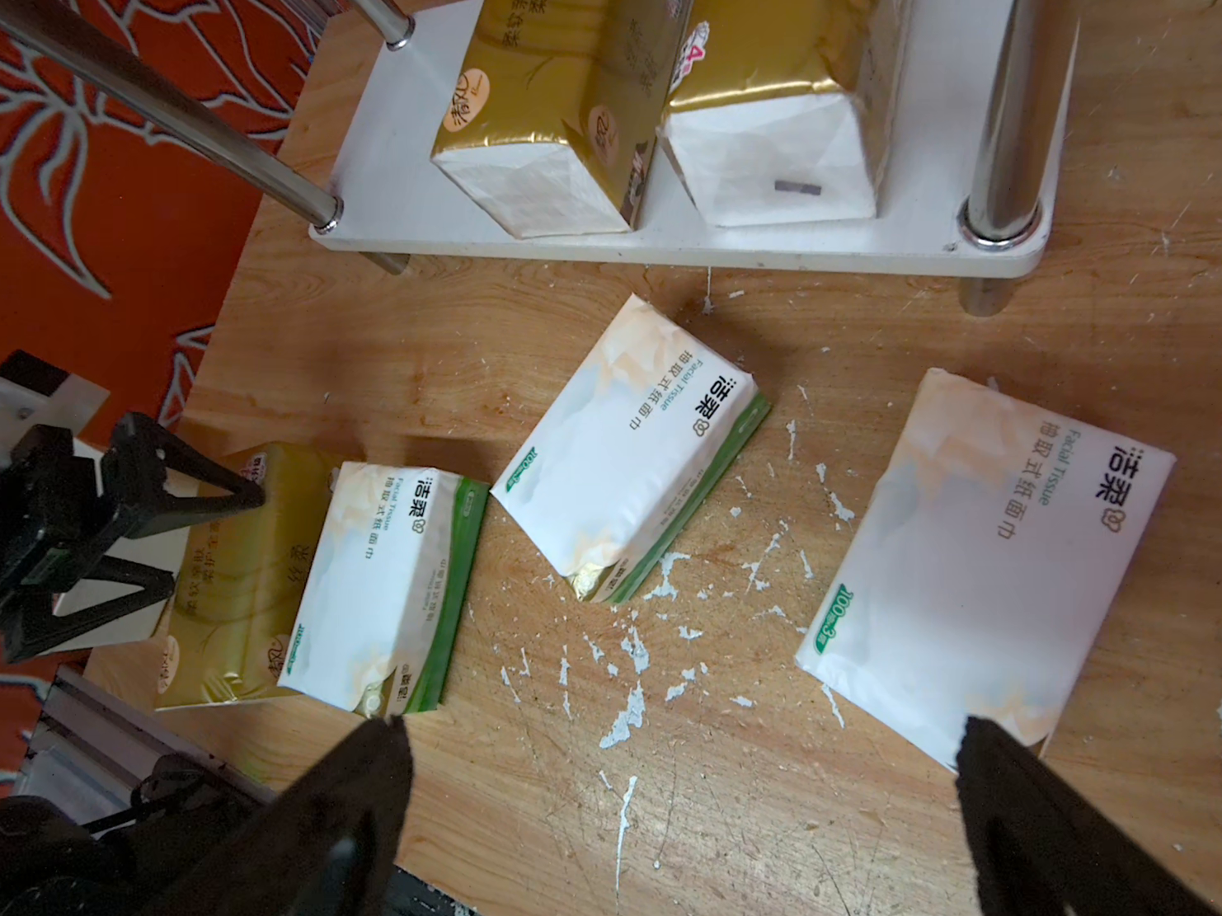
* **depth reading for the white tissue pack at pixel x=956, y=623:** 20.8 centimeters
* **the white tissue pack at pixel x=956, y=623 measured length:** 12.9 centimeters
